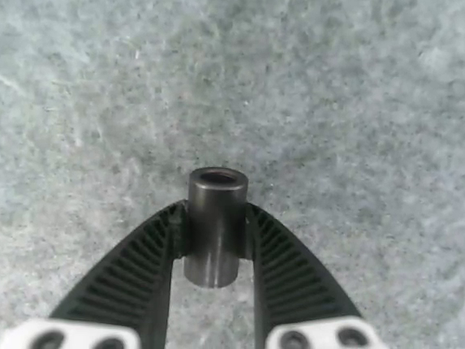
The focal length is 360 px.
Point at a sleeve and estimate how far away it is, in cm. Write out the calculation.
Position in the image: (215, 222)
Edge pixels: (213, 288), (220, 167)
Apparent size = √((220 − 213)² + (288 − 167)²) = 121 px
True size ≈ 3.9 cm
Distance = focal length × true size / apparent size = 360 × 3.9 / 121 = 11.6 cm
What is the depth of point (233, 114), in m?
0.13
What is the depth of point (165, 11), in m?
0.12
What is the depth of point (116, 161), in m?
0.13
